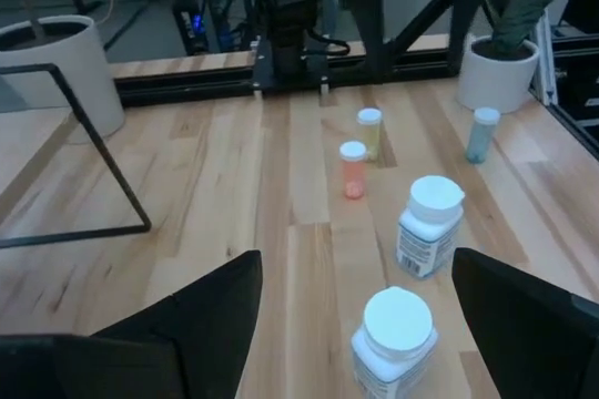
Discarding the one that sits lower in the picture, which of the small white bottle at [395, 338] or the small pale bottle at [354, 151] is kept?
The small pale bottle.
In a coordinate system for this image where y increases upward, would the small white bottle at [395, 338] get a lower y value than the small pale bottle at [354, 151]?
Yes.
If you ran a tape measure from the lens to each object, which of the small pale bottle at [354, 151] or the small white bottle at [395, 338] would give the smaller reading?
The small white bottle.
